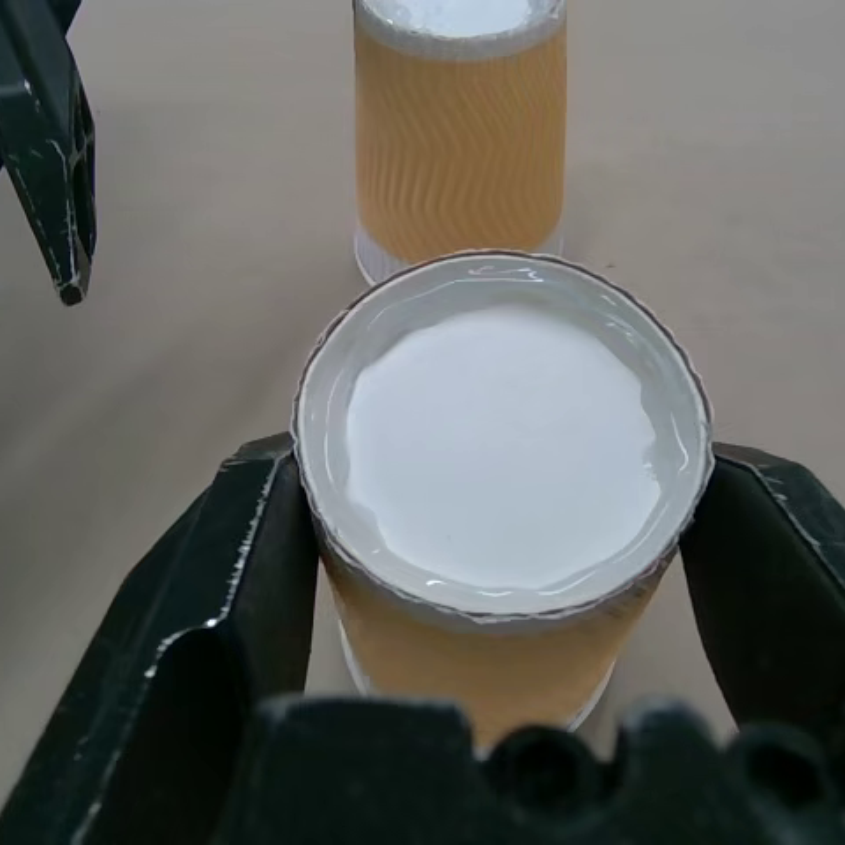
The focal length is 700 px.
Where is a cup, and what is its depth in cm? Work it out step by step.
Position in the image: (502, 423)
Endpoints: (297, 392), (662, 571)
Span in pixels = √((662 - 297)² + (571 - 392)²) = 407 px
Real span ≈ 5.1 cm
Distance = focal length · real span / span in pixels = 700 · 5.1 / 407 = 8.8 cm
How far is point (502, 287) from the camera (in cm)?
10.2
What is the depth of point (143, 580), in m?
0.065
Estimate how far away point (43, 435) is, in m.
0.196
